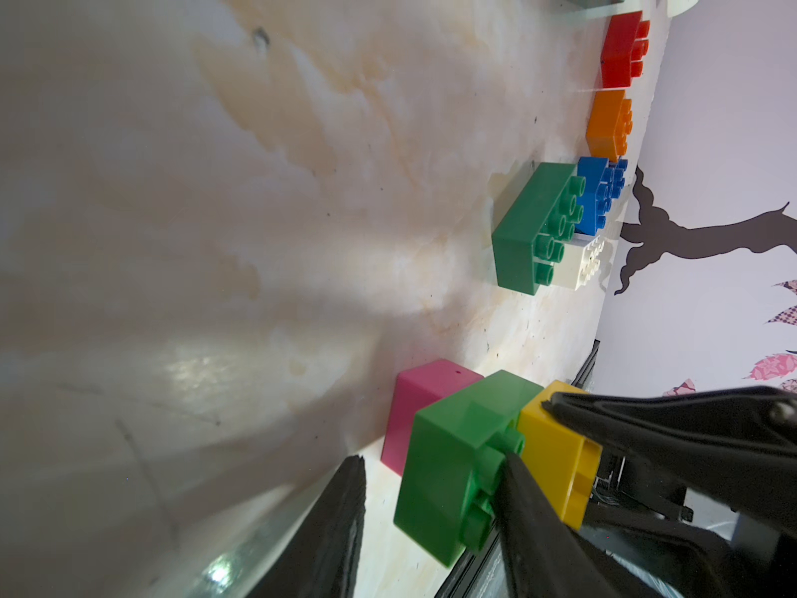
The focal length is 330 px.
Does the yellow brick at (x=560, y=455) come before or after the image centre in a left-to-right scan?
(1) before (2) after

2

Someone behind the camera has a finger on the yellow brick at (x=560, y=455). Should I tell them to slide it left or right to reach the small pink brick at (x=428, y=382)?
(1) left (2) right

1

